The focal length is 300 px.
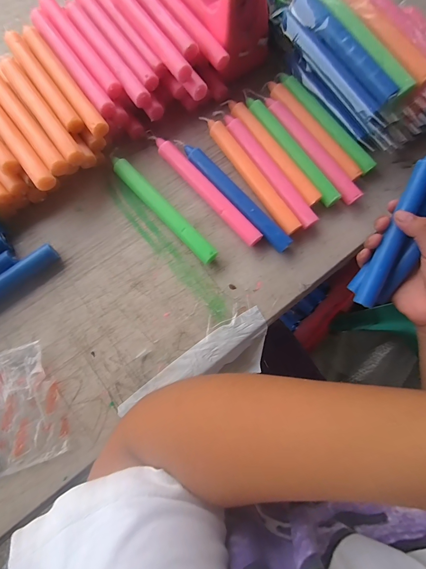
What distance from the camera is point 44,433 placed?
278mm

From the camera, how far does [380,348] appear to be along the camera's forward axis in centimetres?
97.6

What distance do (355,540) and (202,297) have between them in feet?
0.722

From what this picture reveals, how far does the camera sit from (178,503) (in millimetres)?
164

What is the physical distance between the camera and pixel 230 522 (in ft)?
0.632

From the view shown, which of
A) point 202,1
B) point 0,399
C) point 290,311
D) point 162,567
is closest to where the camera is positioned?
point 162,567

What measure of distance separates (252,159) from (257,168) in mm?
14

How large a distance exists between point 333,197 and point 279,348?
0.259 metres

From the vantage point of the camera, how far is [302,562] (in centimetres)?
15.4

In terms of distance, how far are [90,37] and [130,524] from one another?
45.3 centimetres

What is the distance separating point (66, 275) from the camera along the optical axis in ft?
1.058

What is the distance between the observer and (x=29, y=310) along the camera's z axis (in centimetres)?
31.0

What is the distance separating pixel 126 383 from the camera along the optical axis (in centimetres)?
29.6

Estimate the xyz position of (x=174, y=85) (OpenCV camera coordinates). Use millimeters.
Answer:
(-44, -229, 342)

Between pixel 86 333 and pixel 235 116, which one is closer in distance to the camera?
pixel 86 333

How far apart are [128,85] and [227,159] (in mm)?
133

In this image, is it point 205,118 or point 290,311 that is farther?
point 290,311

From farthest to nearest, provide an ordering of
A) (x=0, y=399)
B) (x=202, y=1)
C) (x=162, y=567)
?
1. (x=202, y=1)
2. (x=0, y=399)
3. (x=162, y=567)

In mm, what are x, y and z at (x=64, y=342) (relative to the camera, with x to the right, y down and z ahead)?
(-152, 59, 304)

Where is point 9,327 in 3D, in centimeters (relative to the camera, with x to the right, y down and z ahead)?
(-20.9, 4.4, 30.4)

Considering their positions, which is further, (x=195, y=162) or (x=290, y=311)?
(x=290, y=311)

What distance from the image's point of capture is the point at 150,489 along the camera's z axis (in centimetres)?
16.6

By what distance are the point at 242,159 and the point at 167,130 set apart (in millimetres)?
110
